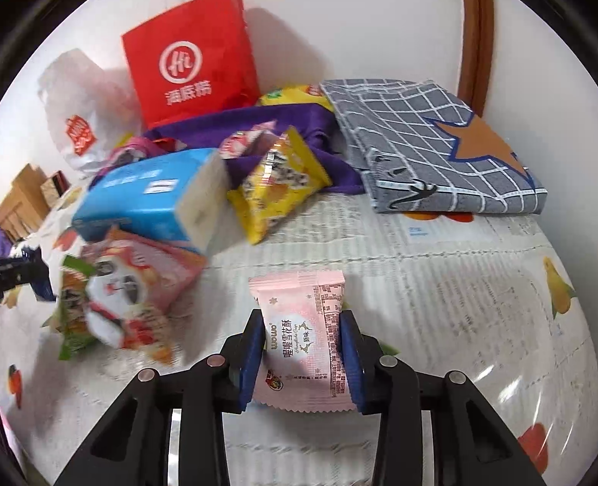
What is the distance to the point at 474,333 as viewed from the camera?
11.2 centimetres

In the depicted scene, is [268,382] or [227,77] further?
[227,77]

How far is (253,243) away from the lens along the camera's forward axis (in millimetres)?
180

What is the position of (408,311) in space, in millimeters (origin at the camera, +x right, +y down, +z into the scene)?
(68, 42, 132)

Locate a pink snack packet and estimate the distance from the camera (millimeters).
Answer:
[303,336], 98 millimeters

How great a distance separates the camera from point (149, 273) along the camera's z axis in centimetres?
12.5

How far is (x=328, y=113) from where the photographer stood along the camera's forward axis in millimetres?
313

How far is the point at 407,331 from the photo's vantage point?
0.12m

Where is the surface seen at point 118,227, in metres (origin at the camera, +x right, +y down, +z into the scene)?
(-0.145, -0.015, 0.149)

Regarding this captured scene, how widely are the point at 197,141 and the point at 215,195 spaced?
22.7 cm

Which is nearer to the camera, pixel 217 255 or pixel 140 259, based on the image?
pixel 140 259

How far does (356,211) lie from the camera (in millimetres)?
198

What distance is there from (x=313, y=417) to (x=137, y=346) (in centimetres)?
10.1

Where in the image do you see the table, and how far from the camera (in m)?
(469,302), 0.129 m

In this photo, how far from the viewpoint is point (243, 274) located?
0.16 metres

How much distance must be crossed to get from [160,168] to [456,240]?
254 mm

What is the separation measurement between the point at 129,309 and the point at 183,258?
6.4cm

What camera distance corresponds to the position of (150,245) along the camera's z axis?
0.472ft

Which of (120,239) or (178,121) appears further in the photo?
(178,121)
